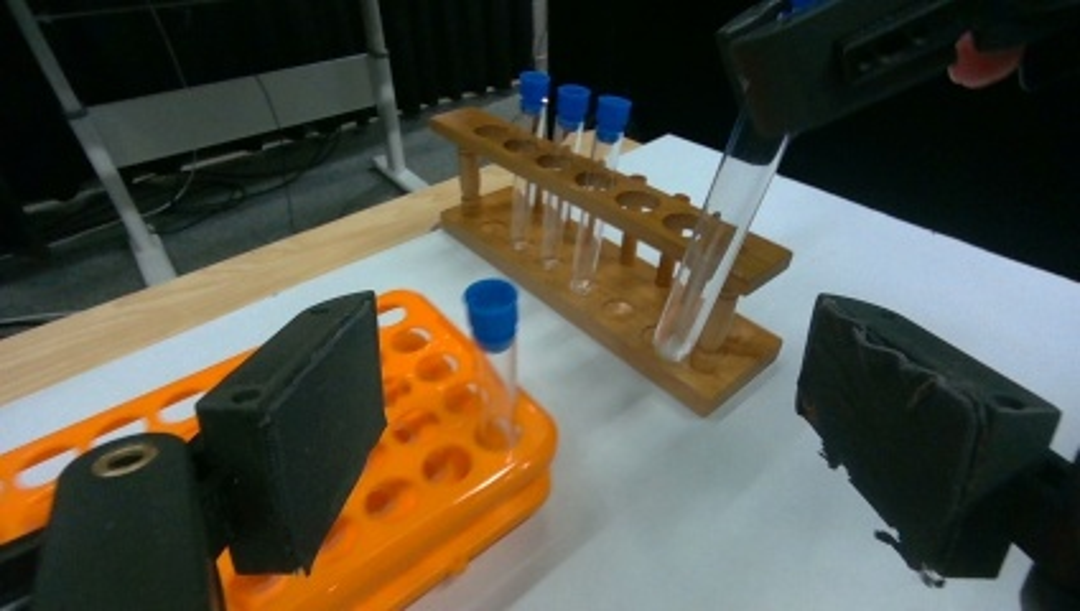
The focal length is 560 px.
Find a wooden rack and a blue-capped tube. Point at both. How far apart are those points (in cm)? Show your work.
Wooden rack: at (612, 311), depth ≈ 32.0 cm
Blue-capped tube: at (612, 108), depth ≈ 26.9 cm
Gap across the image ≈ 10.0 cm
Depth gap = 32.0 − 26.9 = 5.1 cm
Total distance = √(gap across the image² + depth gap²) = √(10.0² + 5.1²) = 11.2 cm
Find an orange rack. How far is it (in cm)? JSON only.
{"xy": [444, 495], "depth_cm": 18.9}
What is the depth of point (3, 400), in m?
0.310
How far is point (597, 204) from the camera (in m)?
0.275
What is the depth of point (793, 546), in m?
0.225
